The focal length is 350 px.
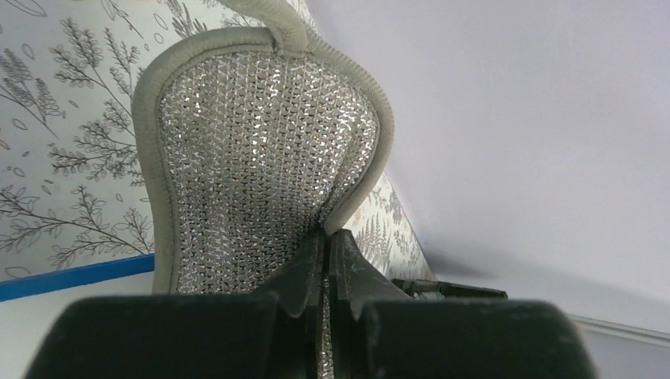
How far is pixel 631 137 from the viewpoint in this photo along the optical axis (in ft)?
1.274

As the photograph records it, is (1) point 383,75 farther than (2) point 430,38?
Yes

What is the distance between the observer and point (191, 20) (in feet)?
0.825

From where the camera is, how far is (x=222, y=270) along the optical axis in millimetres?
137

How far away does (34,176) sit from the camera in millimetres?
177

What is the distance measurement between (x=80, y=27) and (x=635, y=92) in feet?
1.537

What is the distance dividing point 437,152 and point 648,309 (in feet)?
2.171

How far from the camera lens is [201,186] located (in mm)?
126

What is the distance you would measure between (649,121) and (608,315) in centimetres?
71.0

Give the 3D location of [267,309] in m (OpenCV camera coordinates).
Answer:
(-0.007, 0.013, 0.036)

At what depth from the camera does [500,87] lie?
391 millimetres

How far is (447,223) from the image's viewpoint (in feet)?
2.317

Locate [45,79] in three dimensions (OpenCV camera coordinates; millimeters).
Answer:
(-151, -57, 179)

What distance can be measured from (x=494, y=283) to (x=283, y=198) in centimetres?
92.4

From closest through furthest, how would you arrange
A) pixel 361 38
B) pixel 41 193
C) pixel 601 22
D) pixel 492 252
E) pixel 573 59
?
pixel 41 193 → pixel 601 22 → pixel 573 59 → pixel 361 38 → pixel 492 252

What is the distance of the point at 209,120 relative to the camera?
119mm

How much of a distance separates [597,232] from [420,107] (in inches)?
15.17

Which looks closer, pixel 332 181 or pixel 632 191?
pixel 332 181

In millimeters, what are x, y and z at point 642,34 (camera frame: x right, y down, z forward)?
(268, -135, 298)

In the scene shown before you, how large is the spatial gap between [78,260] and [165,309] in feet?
0.690

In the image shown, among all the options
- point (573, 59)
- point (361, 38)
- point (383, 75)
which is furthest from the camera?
point (383, 75)

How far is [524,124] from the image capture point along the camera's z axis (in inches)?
16.69

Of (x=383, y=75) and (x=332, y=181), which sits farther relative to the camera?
(x=383, y=75)
